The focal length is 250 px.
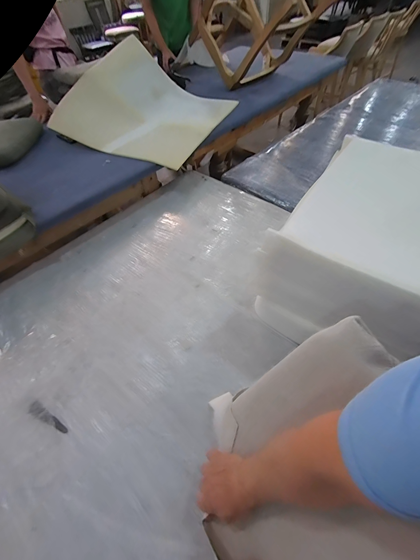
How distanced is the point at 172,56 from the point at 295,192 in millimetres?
1607

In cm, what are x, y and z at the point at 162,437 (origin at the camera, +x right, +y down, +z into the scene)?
(-11.2, 37.3, 59.9)

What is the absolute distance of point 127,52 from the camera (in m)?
1.32

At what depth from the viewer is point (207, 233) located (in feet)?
3.33

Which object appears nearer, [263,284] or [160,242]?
[263,284]

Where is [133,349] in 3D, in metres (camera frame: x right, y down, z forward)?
(-0.220, 0.201, 0.728)

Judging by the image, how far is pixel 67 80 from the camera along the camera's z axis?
1373 millimetres

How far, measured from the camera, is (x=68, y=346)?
746 millimetres

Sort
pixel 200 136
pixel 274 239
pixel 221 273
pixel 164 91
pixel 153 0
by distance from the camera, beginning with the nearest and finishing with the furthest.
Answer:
pixel 274 239 → pixel 221 273 → pixel 200 136 → pixel 164 91 → pixel 153 0

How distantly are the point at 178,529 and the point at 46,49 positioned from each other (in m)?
2.32

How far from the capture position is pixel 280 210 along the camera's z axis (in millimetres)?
1054

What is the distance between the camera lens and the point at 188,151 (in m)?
1.24

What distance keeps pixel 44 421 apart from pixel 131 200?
35.04 inches

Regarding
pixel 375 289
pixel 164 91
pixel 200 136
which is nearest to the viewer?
pixel 375 289

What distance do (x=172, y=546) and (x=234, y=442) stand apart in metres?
0.22

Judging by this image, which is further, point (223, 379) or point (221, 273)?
point (221, 273)

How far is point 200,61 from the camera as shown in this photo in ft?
5.71

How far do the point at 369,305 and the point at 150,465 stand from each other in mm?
569

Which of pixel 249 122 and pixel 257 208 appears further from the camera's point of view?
pixel 249 122

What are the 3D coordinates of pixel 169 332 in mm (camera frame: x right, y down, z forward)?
(-120, 158, 759)

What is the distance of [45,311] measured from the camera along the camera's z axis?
0.82 meters

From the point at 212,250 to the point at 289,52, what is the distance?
60.80 inches

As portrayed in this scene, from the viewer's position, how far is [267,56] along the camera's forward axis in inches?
66.46
